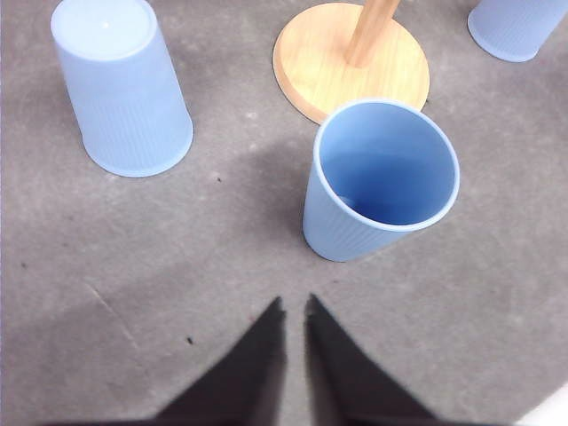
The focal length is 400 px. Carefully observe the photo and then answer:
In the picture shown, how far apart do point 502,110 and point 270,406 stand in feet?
1.324

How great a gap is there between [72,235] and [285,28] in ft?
0.855

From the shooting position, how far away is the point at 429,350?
0.294m

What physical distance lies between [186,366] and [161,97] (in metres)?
0.177

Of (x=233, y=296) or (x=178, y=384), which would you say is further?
(x=233, y=296)

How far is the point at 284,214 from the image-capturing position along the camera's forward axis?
319mm

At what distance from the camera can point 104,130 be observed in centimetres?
27.0

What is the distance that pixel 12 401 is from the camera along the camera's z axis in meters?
0.242

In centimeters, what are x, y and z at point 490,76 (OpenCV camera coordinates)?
(20.1, -14.0, 41.8)

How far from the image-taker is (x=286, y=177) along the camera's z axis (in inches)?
13.12

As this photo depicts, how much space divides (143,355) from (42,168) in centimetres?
16.1

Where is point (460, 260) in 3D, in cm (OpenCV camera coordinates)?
(13.3, 3.9, 32.8)

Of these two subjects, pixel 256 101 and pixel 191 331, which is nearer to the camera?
pixel 191 331

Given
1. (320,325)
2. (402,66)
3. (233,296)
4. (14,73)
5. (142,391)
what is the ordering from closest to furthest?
1. (320,325)
2. (142,391)
3. (233,296)
4. (14,73)
5. (402,66)

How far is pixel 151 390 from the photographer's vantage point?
0.256 m

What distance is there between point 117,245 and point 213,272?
0.232ft

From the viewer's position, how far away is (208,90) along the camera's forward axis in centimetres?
35.6

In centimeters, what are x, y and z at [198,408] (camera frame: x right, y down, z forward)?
(-1.7, 3.4, 7.0)

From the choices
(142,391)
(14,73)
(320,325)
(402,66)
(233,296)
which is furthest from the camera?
(402,66)

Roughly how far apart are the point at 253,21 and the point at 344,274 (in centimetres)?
26.3

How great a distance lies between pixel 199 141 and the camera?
33.4 cm

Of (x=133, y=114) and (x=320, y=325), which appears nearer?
(x=320, y=325)

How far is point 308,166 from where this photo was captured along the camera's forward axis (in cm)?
34.1
